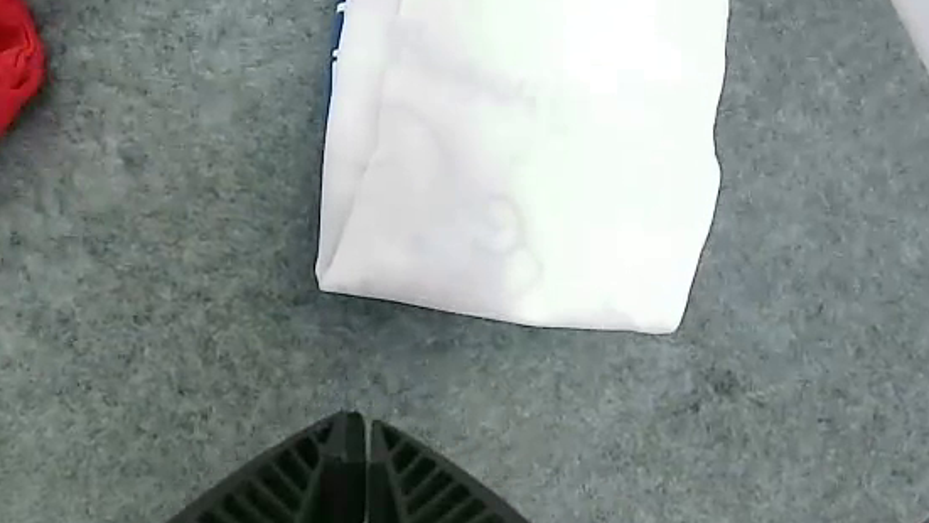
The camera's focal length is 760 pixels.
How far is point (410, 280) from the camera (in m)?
0.27
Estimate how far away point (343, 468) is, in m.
0.12
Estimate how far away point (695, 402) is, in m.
0.33
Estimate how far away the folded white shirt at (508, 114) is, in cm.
29.5
